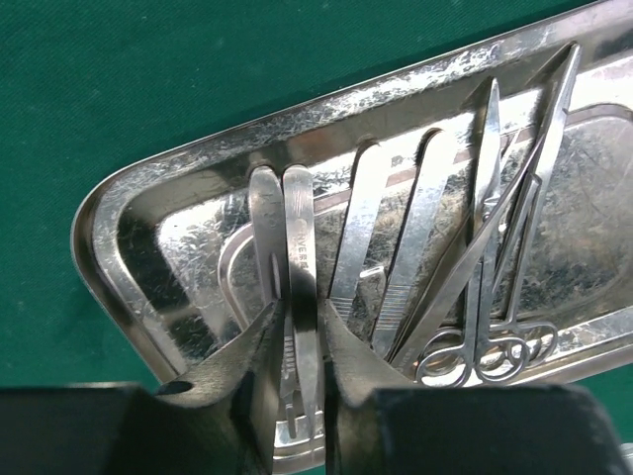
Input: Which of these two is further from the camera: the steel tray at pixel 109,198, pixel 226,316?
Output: Pixel 226,316 is deeper.
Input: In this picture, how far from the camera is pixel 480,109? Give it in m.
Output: Roughly 0.128 metres.
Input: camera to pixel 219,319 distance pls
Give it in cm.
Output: Its depth is about 15.4 centimetres.
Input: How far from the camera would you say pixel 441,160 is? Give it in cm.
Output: 13.5 centimetres or so.
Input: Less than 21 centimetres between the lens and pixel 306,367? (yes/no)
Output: yes
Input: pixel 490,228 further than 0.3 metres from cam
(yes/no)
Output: no
